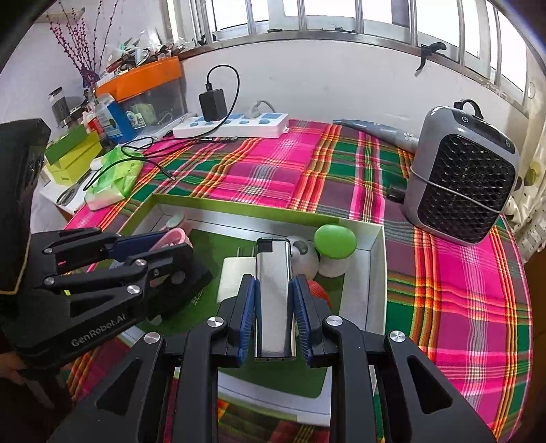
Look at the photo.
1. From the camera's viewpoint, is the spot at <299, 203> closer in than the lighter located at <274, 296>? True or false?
False.
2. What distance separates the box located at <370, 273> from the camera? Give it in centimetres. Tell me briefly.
Relative to the camera, the box located at <370, 273> sits at a depth of 16.0 centimetres.
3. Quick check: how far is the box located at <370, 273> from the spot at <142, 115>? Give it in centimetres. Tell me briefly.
The 3D distance between the box located at <370, 273> and the spot at <142, 115> comes to 65.4 centimetres.
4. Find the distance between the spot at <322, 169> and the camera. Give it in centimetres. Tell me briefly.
From the lens, the spot at <322, 169> is about 27.0 centimetres away.
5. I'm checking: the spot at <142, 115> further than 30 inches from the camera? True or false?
False.
